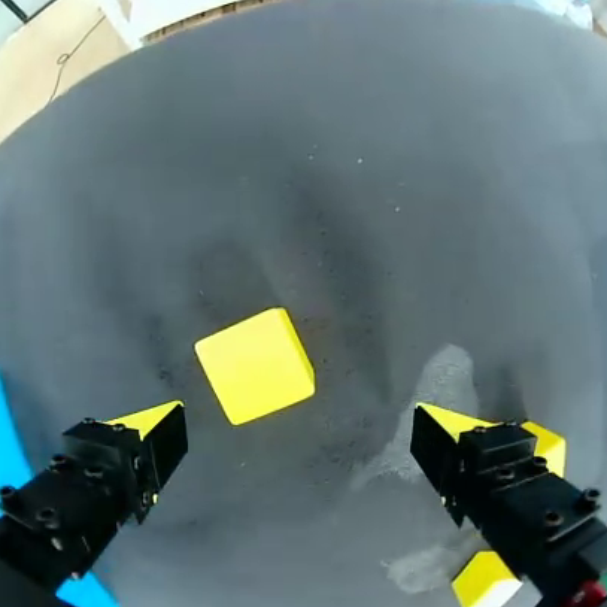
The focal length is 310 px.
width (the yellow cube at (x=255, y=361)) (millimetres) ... 32
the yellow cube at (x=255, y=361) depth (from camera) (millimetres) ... 97
